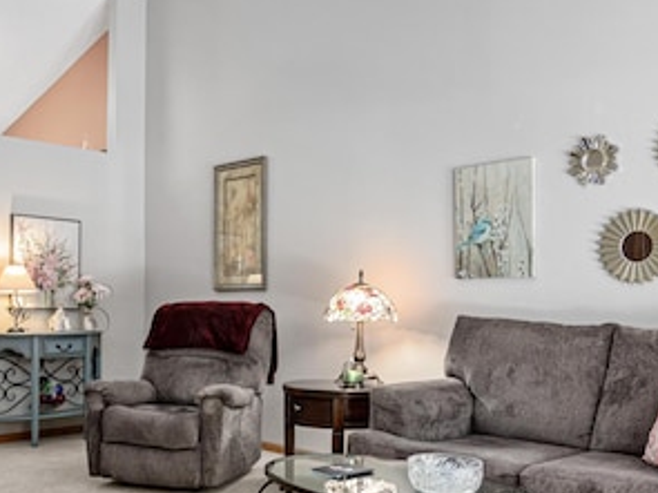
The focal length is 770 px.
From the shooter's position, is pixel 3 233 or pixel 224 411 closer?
pixel 224 411

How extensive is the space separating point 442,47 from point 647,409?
7.45 ft

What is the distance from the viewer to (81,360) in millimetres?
5772

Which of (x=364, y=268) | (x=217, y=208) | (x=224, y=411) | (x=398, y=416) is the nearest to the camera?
(x=398, y=416)

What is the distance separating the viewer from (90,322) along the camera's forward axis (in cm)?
587

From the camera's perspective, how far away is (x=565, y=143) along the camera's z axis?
390cm

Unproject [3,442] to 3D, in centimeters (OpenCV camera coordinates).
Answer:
(-234, 141, 528)

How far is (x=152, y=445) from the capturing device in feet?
12.8

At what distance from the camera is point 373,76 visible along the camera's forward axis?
15.6ft

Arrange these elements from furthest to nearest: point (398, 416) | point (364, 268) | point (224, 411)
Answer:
point (364, 268), point (224, 411), point (398, 416)

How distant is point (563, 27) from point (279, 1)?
208 centimetres

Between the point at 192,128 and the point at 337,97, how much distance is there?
55.8 inches

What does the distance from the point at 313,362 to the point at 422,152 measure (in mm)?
1482

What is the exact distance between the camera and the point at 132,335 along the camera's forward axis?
608cm

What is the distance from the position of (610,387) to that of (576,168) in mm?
1120

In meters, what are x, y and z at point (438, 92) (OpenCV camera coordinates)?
(0.59, -0.84, 4.42)

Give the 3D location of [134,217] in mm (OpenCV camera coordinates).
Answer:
(-1573, -225, 6178)

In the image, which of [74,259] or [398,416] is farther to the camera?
[74,259]

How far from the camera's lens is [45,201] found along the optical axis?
571 cm

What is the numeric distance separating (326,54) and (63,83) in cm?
331

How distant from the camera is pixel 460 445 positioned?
3211 mm

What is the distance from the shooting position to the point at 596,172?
3.78m
